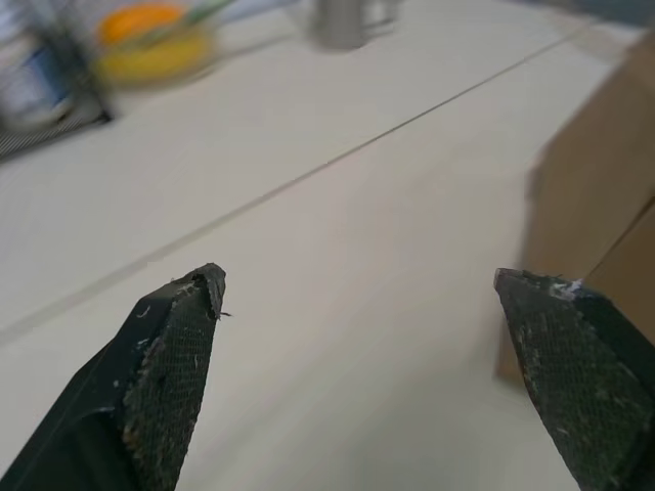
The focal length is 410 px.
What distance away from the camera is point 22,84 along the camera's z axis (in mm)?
406

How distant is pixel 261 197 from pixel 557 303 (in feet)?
0.879

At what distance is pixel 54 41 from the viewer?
40.6 cm

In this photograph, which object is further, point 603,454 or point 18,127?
point 18,127

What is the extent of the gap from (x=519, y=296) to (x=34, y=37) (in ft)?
1.624

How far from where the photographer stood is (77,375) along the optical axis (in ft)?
0.207

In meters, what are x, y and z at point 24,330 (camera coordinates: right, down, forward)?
(-0.185, 0.050, 0.246)

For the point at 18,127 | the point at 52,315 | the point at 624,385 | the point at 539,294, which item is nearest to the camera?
the point at 624,385

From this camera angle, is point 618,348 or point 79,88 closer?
point 618,348

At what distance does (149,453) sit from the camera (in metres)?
0.062

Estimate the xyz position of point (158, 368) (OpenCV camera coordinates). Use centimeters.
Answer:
(-2.7, 1.9, 6.5)

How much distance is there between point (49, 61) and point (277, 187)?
29.0cm

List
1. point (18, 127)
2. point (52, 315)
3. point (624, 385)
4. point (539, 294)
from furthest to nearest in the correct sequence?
point (18, 127) > point (52, 315) > point (539, 294) > point (624, 385)

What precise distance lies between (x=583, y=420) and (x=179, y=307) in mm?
74

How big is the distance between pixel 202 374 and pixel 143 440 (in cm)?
2.7

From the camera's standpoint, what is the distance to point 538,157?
34.1 cm

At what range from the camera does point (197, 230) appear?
0.300m

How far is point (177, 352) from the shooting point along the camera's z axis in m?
0.073

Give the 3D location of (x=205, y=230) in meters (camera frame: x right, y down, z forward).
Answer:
(-0.090, -0.014, 0.300)

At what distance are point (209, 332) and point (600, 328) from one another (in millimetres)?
78

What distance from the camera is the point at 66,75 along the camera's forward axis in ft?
1.380

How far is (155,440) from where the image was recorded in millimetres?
64
